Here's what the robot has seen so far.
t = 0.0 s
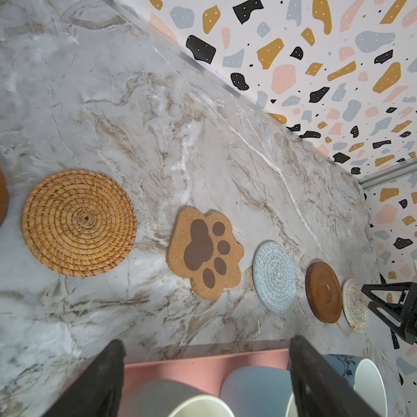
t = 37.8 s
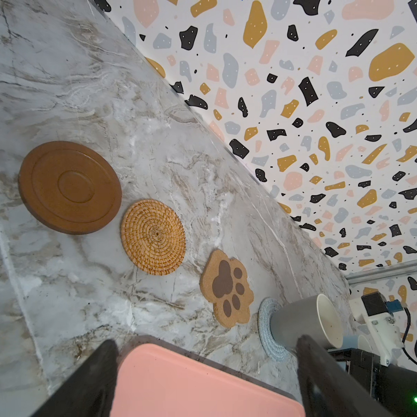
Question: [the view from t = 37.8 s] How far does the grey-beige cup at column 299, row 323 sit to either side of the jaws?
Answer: For the grey-beige cup at column 299, row 323: 16.2 centimetres right.

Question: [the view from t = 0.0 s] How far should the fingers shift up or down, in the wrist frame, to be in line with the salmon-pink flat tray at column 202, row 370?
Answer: Estimate: 18.7 centimetres down.

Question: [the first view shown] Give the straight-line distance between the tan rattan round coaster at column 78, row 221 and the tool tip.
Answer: The tan rattan round coaster at column 78, row 221 is 20.1 centimetres away.

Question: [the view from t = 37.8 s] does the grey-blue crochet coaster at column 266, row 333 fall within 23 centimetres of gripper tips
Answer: no

